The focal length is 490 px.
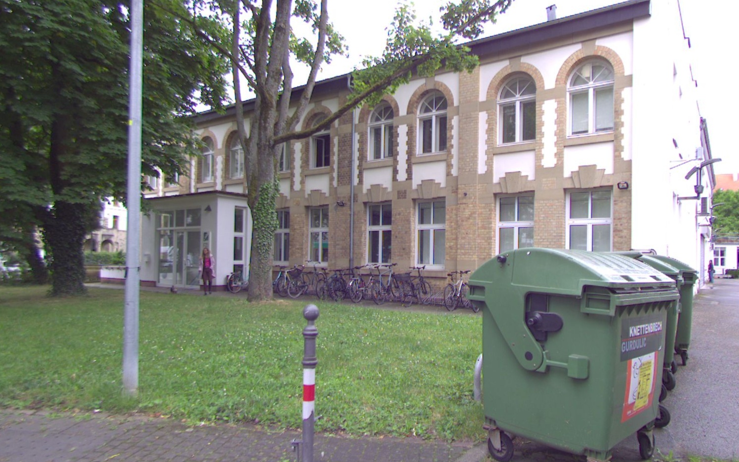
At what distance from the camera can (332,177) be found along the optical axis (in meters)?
18.6

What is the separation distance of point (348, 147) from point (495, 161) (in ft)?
18.8

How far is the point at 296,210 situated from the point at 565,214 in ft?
34.0

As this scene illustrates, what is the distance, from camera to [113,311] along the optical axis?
34.8ft

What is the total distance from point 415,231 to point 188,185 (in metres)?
12.8

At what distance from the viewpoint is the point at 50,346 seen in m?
6.54

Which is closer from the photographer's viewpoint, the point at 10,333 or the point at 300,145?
the point at 10,333

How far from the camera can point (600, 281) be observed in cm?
275

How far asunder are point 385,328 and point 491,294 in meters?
5.07

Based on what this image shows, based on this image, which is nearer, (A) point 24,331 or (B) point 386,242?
(A) point 24,331

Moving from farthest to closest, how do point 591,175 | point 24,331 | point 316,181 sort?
point 316,181, point 591,175, point 24,331

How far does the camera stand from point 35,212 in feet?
48.7

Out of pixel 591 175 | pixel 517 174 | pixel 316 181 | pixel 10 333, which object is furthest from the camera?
pixel 316 181

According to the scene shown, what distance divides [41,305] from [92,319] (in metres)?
3.58

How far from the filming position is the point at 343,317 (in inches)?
375

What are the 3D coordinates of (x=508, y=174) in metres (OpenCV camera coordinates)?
(4.07, -1.57, 14.28)

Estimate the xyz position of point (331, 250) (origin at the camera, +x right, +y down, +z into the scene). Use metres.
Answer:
(-1.38, 0.69, 18.41)

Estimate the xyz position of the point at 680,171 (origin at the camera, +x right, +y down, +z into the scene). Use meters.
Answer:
(9.38, -1.74, 14.39)

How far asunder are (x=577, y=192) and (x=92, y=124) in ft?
43.0

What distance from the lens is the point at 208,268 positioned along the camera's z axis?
1805 cm

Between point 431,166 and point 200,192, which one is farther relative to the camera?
point 200,192

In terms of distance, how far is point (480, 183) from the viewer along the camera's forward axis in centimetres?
1490

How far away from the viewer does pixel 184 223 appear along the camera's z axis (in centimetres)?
2401
